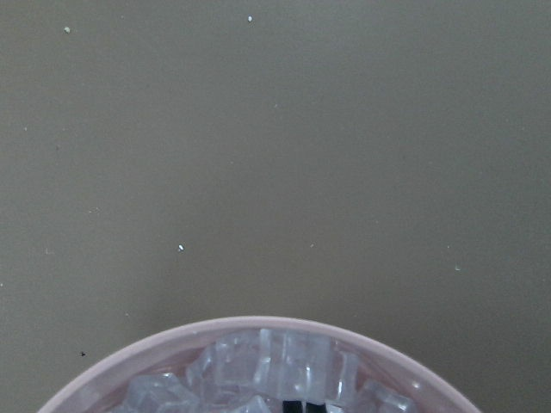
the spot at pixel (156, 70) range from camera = 0.25 m
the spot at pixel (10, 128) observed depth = 0.25 m
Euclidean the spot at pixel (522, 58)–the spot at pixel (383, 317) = 0.18 m
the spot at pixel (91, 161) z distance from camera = 0.24 m
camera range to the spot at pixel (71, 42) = 0.26 m
